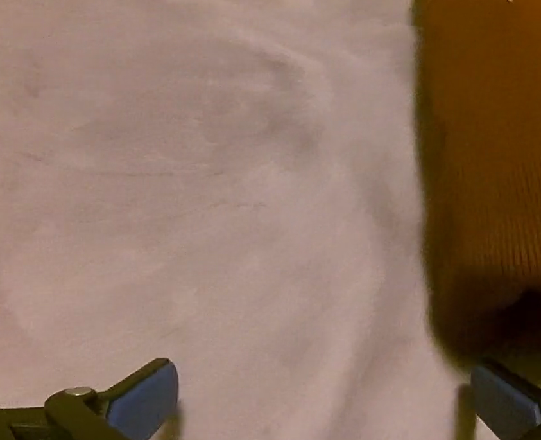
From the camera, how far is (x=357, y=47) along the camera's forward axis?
26.1 centimetres

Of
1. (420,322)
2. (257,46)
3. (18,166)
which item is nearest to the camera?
(420,322)

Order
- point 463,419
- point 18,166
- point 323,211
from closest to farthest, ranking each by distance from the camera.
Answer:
point 463,419 → point 323,211 → point 18,166

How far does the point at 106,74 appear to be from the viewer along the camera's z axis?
0.274m

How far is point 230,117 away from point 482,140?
0.128 m

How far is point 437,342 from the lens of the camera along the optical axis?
0.160 m

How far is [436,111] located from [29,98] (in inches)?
9.50

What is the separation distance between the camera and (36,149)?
0.807ft

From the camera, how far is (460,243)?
0.465 feet

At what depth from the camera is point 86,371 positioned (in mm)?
172

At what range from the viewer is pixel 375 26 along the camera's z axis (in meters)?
0.272

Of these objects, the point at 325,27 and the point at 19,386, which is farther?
the point at 325,27

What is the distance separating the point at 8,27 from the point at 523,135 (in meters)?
0.381

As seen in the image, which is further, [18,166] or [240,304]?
[18,166]

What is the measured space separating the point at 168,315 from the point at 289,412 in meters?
0.060

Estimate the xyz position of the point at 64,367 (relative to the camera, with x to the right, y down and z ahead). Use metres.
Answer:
(-0.084, 0.058, 0.174)

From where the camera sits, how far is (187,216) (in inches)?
8.18

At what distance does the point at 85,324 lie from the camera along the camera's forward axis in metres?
0.184

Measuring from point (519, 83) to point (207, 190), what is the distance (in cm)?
13.9

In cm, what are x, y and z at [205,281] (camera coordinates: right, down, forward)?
(-2.6, 2.4, 18.8)

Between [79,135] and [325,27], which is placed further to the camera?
[325,27]

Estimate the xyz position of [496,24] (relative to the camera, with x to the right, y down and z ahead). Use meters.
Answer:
(0.097, -0.088, 0.183)

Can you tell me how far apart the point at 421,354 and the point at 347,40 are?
187 mm
